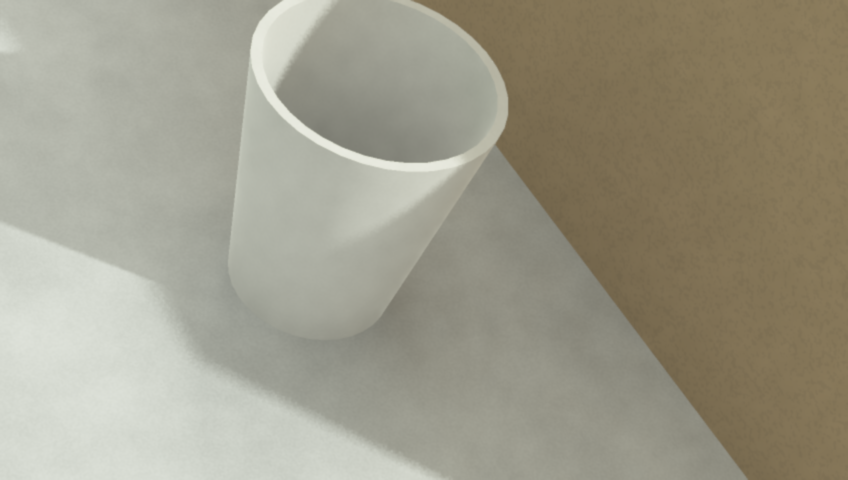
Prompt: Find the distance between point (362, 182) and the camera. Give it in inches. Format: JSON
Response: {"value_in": 17.0}

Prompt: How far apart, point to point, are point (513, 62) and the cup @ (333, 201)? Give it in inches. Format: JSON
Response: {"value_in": 5.3}

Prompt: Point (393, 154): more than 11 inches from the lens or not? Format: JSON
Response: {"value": true}

